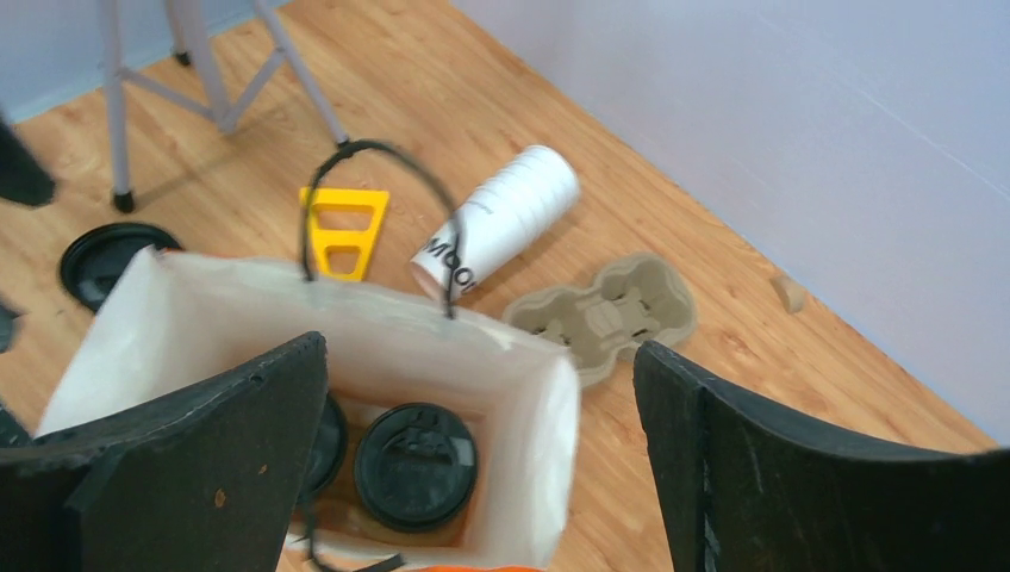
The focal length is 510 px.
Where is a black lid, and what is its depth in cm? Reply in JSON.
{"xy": [415, 464], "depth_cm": 36.0}
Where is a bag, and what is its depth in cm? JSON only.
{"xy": [198, 310], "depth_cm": 27.9}
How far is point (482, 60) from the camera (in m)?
0.735
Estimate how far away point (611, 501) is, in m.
0.508
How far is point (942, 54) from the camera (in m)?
0.453
